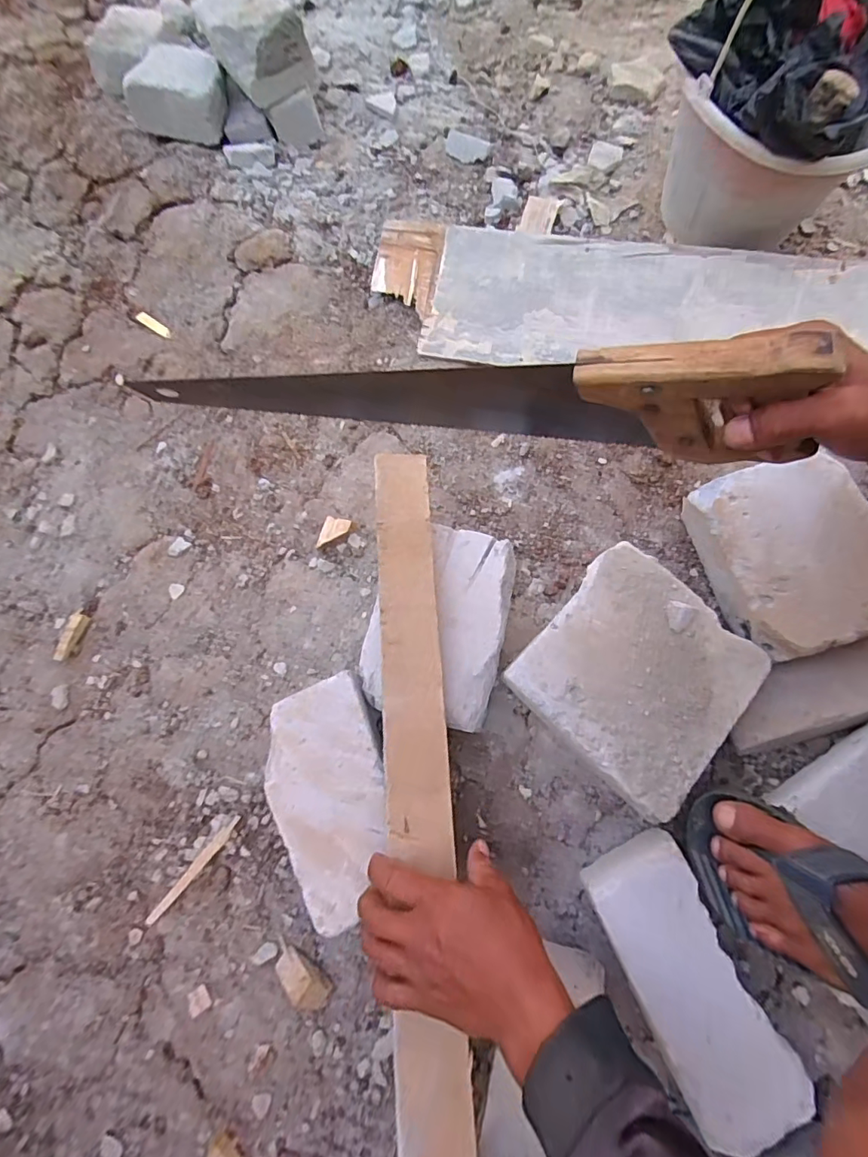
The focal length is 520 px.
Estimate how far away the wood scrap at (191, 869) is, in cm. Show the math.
Endpoints: (239, 816), (145, 927)
Physical size ~ 14.8 cm
Apparent size = sqrt((239 - 145)**2 + (927 - 816)**2) = 145 px
Depth = focal length * physical size / apparent size = 520 * 14.8 / 145 = 53.1 cm
